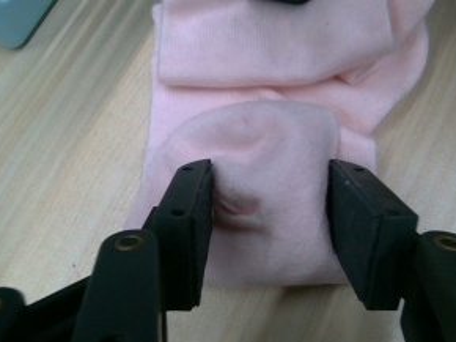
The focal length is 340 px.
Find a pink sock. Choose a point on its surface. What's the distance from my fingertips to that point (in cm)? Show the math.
Where the fingertips would meet: pixel (277, 195), depth ≈ 11.2 cm
Pink sock: pixel (260, 111), depth ≈ 9.2 cm
Forward = object depth - fingertip depth = 9.2 - 11.2 = -2.0 cm
Right of the fingertips ≈ -0.6 cm
Down from the fingertips ≈ -2.3 cm
Straight-line distance = sqrt(forward^2 + right^2 + down^2) = sqrt((-2.0)^2 + (-0.6)^2 + (-2.3)^2) = 3.1 cm
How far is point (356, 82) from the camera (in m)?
0.109
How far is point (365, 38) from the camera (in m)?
0.102
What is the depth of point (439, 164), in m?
0.112
